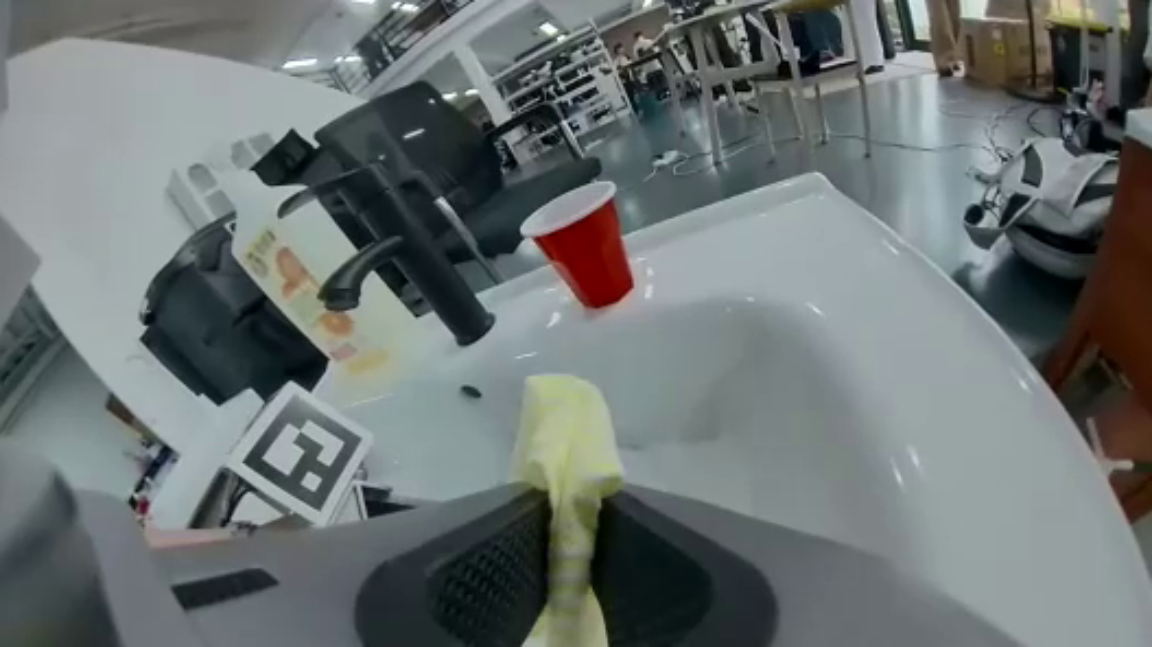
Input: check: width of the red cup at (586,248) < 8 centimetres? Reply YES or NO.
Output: YES
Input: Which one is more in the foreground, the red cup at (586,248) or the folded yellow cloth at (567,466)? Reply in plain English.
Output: The red cup at (586,248) and the folded yellow cloth at (567,466) differ in depth, and the closer of them is the folded yellow cloth.
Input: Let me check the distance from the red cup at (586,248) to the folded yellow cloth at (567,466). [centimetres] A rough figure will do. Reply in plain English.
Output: The red cup at (586,248) and the folded yellow cloth at (567,466) sit about 15 centimetres from each other.
